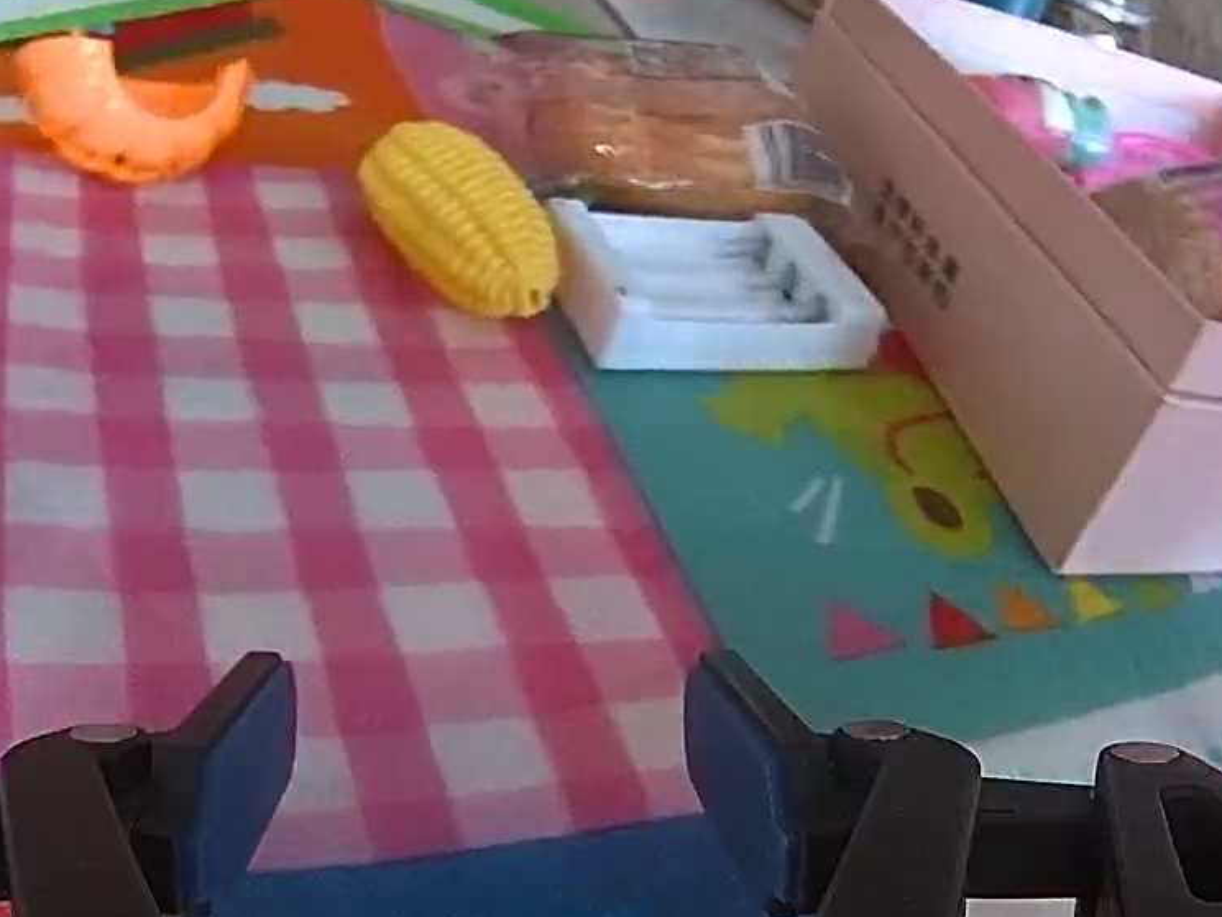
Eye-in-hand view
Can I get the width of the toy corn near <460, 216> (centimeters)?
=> 3.2 cm.
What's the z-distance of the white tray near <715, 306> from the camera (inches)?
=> 11.5 in.
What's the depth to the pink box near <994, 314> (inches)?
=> 10.8 in.
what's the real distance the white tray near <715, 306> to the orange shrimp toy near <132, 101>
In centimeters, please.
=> 14.6 cm.
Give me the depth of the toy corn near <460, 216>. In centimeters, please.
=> 26.5 cm.
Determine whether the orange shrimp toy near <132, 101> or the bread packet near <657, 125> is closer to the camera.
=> The orange shrimp toy.
